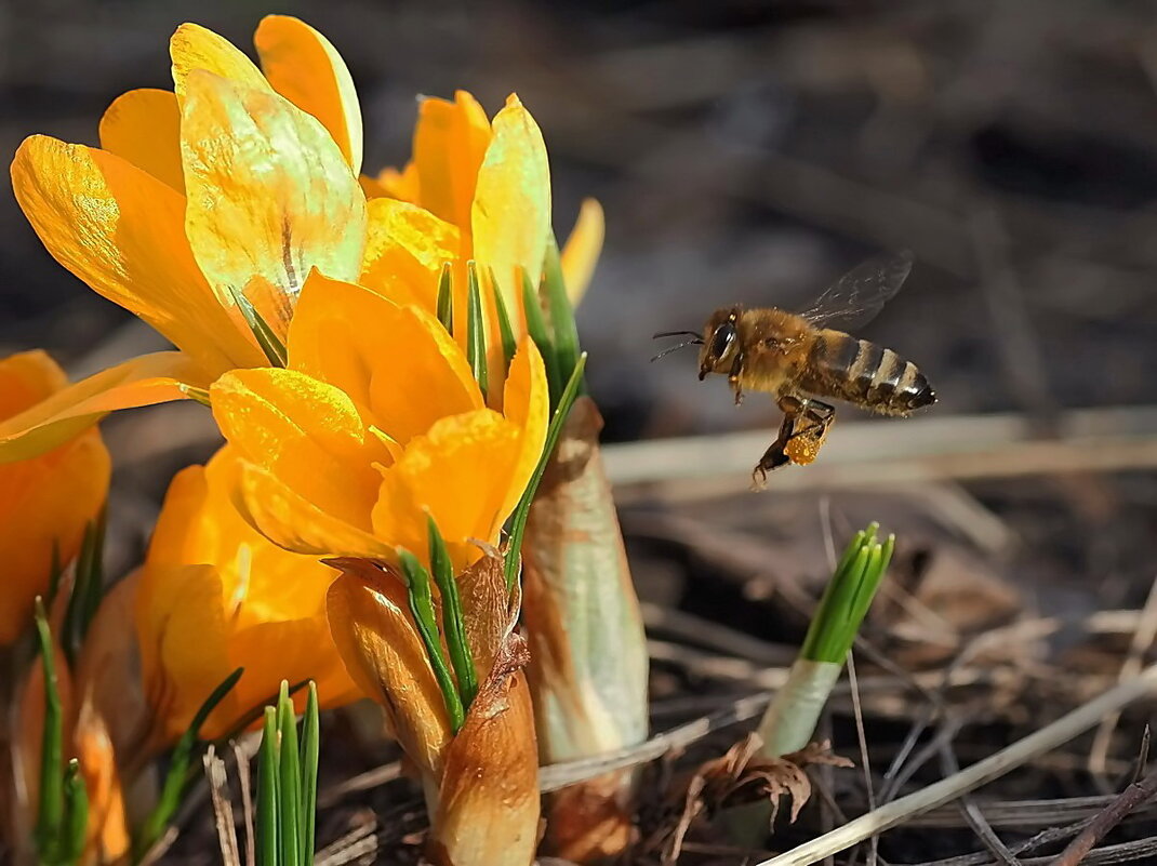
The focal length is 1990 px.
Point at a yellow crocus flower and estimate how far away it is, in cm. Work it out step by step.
Position in the image: (380, 433)
Edge pixels: (213, 407), (540, 453)
Apparent size = √((540 - 213)² + (453 - 407)²) = 330 px
Physical size ≈ 1.9 cm
Distance = focal length · physical size / apparent size = 1990 · 1.9 / 330 = 11.5 cm
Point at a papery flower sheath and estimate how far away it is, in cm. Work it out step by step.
Position in the image: (419, 718)
Edge pixels: (373, 563), (516, 864)
Apparent size = √((516 - 373)² + (864 - 563)²) = 333 px
Physical size ≈ 2.1 cm
Distance = focal length · physical size / apparent size = 1990 · 2.1 / 333 = 12.5 cm
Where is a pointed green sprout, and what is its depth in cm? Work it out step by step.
Position in the image: (816, 667)
Edge pixels: (736, 843), (877, 523)
Apparent size = √((877 - 736)² + (843 - 523)²) = 350 px
Physical size ≈ 2.4 cm
Distance = focal length · physical size / apparent size = 1990 · 2.4 / 350 = 13.6 cm
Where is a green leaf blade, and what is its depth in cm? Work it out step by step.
Position in the image: (539, 473)
Edge pixels: (508, 588), (584, 352)
Apparent size = √((584 - 508)² + (588 - 352)²) = 248 px
Physical size ≈ 1.6 cm
Distance = focal length · physical size / apparent size = 1990 · 1.6 / 248 = 12.8 cm
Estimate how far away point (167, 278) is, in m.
0.125
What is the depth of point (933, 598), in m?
0.199
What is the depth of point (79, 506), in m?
0.141
